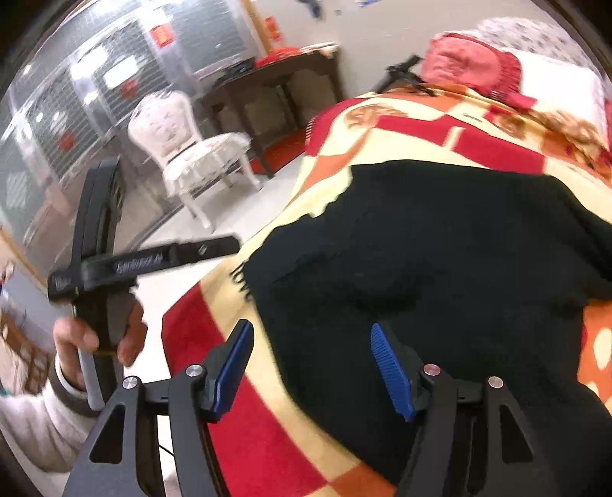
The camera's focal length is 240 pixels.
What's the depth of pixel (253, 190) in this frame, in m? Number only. 1.560
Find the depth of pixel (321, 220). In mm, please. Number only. 249
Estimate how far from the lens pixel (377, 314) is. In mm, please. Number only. 155
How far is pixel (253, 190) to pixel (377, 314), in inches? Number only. 61.5
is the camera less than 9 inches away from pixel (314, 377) Yes
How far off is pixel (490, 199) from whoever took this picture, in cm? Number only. 16.6
